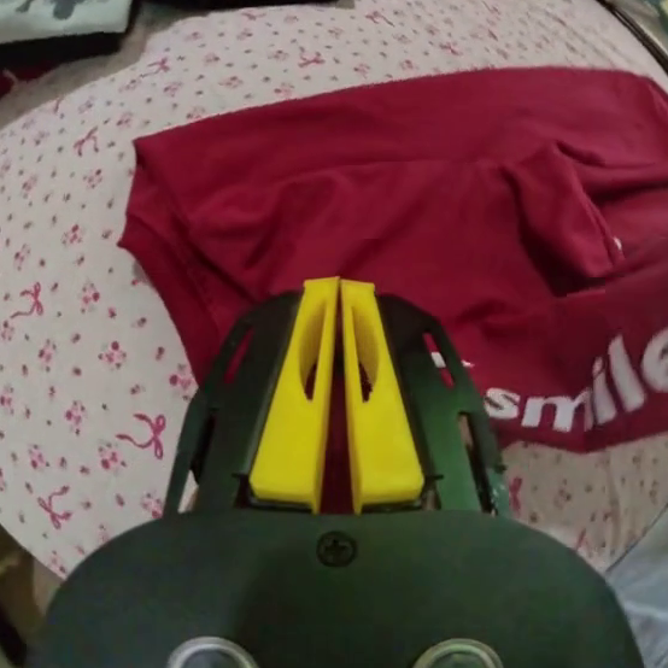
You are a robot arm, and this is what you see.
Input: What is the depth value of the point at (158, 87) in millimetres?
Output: Approx. 204 mm
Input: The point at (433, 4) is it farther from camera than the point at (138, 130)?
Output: Yes
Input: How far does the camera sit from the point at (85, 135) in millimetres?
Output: Approx. 191 mm
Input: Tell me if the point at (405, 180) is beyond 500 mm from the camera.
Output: No
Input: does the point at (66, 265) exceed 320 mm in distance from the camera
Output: No
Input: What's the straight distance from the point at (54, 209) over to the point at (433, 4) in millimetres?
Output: Approx. 429 mm
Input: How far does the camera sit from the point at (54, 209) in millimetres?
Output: Approx. 180 mm
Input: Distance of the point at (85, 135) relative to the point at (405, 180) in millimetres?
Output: Approx. 246 mm
